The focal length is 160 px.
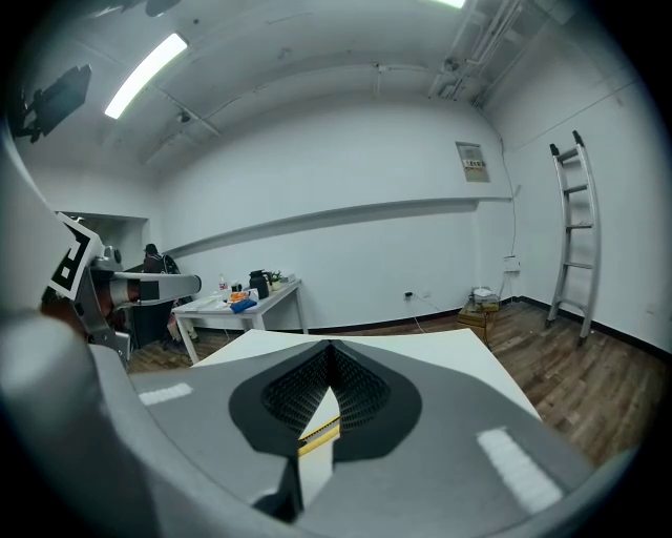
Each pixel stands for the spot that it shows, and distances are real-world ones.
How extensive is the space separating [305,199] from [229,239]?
1100mm

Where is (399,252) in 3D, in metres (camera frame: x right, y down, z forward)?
(0.677, -0.137, 1.622)

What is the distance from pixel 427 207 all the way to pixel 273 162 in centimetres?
182.0

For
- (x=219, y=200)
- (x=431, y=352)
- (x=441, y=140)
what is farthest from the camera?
(x=219, y=200)

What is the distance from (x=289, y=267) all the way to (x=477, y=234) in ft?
7.324

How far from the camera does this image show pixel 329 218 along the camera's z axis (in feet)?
5.454

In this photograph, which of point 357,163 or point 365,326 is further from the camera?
point 365,326

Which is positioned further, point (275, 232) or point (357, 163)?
point (275, 232)

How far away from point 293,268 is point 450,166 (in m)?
2.124

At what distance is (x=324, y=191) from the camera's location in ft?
5.150

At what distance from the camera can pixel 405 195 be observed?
147.8cm

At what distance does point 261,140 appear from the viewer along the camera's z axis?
1.565m

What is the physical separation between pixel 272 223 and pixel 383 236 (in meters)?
1.238

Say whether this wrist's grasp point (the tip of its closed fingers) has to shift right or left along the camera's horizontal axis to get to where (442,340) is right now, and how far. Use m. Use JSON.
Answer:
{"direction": "right", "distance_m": 0.307}

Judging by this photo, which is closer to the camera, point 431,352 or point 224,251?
point 431,352

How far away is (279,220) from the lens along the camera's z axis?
5.440 ft

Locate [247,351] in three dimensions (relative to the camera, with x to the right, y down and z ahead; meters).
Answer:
(-0.304, 0.294, 0.463)

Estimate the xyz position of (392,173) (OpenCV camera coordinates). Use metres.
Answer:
(0.583, -0.953, 1.465)

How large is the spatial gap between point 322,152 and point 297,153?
29.1cm

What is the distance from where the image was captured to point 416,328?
1.570 m

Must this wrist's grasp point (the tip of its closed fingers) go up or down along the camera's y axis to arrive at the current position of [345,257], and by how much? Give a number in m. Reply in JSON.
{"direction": "up", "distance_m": 0.134}

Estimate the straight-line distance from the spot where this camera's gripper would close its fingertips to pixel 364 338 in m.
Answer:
0.414

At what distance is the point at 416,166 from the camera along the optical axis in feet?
4.660

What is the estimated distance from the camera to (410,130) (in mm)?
1365

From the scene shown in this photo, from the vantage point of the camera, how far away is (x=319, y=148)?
4.967 feet

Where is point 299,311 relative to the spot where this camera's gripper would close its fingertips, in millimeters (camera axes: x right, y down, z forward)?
(-409, 475, 1646)

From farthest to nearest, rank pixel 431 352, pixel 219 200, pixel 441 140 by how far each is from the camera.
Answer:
1. pixel 219 200
2. pixel 441 140
3. pixel 431 352
